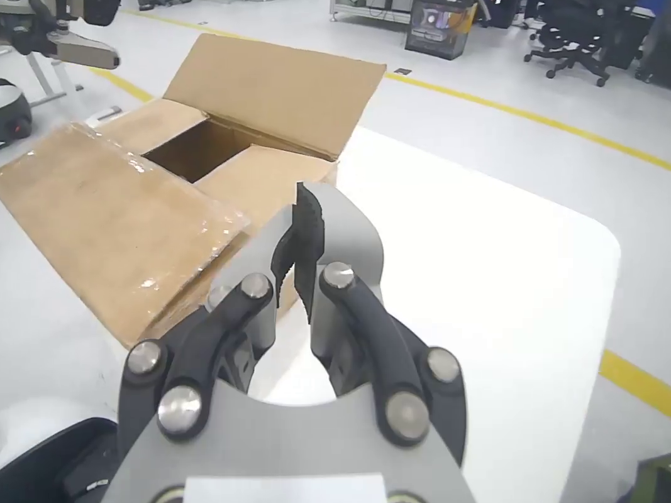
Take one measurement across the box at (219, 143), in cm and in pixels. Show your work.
True size ≈ 34.8 cm
Opposite edges: (57, 270), (332, 55)
Size in the image = √((332 - 57)² + (270 - 55)²) = 349 px
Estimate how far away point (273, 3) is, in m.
4.34
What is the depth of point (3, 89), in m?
1.75
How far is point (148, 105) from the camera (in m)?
0.43
